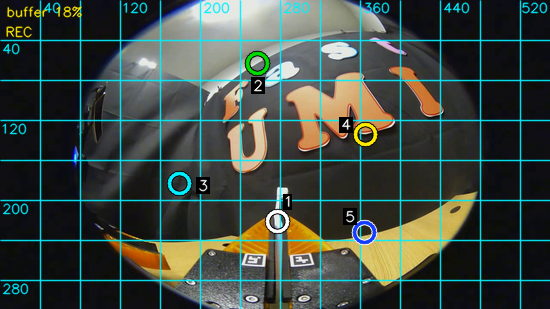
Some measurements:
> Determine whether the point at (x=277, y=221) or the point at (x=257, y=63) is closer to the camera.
point at (x=277, y=221)
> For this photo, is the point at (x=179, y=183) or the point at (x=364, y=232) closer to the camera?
point at (x=364, y=232)
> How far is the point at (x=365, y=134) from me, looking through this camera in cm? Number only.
37.8
